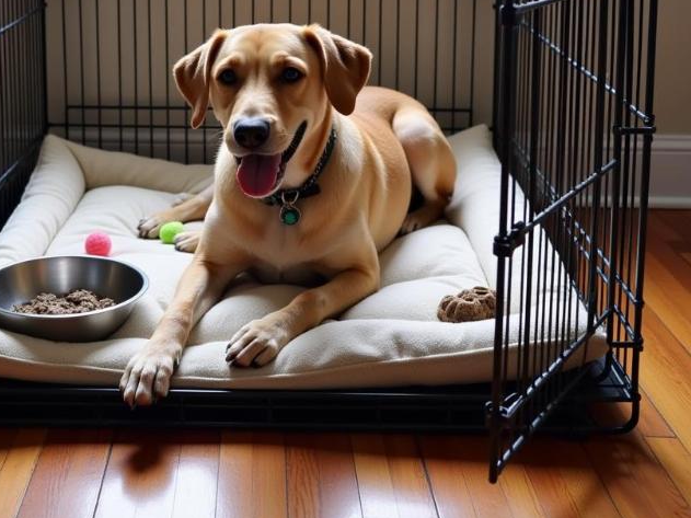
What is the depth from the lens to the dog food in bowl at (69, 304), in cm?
252.5
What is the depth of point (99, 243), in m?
2.97
